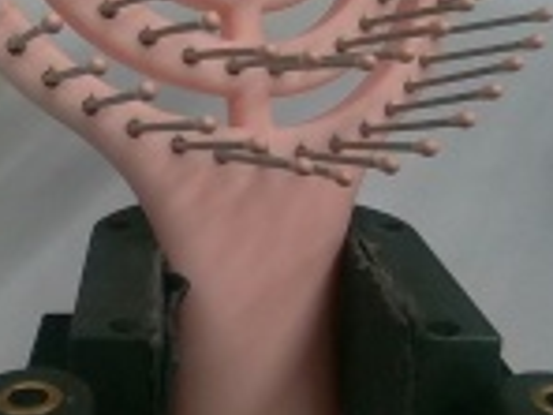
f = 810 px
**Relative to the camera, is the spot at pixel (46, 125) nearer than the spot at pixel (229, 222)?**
no

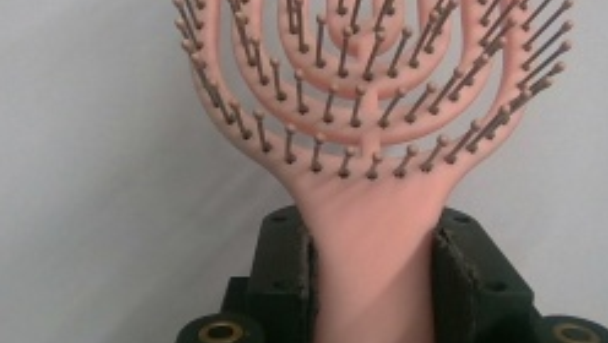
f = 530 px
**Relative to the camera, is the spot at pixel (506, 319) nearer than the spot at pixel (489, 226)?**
yes

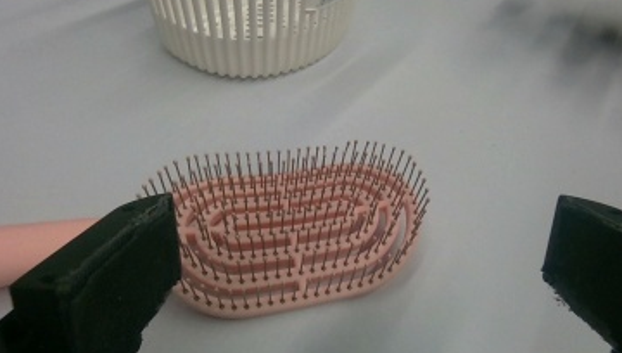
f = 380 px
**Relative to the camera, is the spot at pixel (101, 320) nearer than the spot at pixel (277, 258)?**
yes

